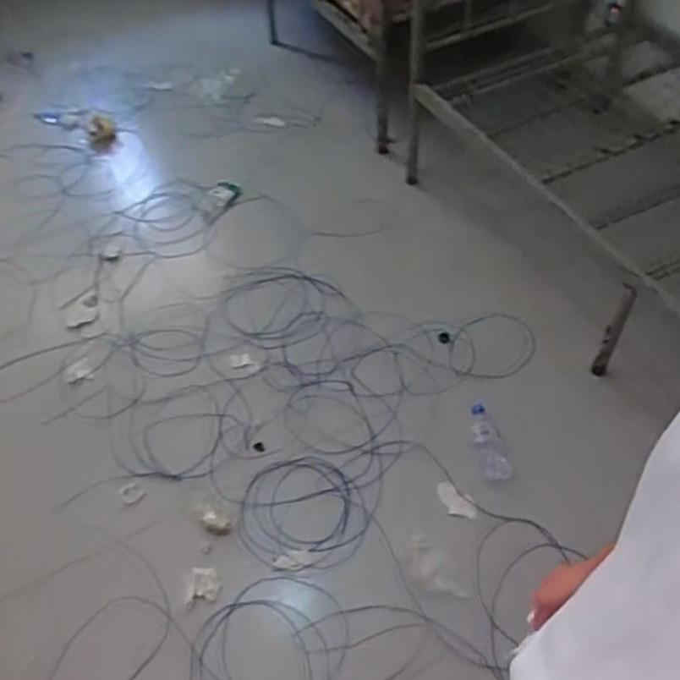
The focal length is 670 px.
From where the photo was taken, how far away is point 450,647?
4.870ft

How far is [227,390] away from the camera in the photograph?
2.039m

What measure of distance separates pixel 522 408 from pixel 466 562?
0.512 meters

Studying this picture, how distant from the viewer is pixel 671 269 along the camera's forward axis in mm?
1732

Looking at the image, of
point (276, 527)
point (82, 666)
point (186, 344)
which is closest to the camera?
point (82, 666)

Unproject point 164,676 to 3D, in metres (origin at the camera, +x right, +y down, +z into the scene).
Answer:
(-0.391, 0.750, 1.490)

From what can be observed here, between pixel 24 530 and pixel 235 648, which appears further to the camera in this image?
pixel 24 530

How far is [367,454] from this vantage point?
6.100 feet

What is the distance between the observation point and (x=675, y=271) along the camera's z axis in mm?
1734

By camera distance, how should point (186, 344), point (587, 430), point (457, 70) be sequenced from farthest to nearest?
point (457, 70) > point (186, 344) > point (587, 430)

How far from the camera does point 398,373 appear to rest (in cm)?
202.7

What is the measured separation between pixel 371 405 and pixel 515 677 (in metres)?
1.503

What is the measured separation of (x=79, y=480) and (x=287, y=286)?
37.38 inches

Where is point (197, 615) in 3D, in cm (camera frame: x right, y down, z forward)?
(-33.6, 64.9, 157.4)

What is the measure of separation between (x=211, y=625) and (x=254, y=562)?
177 millimetres

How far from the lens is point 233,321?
2271 mm

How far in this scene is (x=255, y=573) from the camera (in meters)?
1.644

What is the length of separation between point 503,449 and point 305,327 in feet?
2.463

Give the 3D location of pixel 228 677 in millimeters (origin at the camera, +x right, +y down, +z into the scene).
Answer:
(-248, 753, 1489)

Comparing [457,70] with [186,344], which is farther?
[457,70]

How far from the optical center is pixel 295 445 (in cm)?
188.5

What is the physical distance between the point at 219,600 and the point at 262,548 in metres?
0.160
